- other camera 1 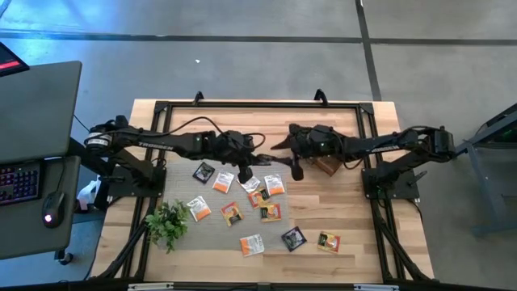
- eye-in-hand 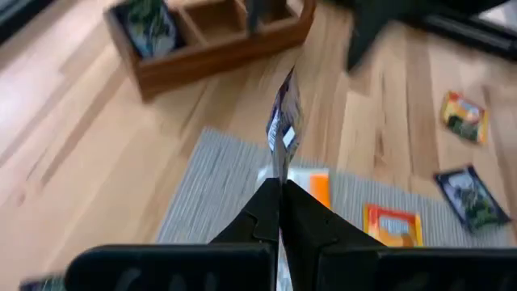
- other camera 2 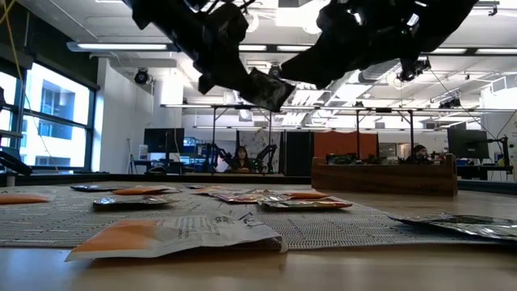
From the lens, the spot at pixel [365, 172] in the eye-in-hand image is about 30.8 centimetres away.
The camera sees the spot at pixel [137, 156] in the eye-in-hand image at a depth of 26.7 centimetres.
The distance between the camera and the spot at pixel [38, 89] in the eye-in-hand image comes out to 28.1 centimetres.
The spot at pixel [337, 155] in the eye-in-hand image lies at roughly 31.2 centimetres from the camera.
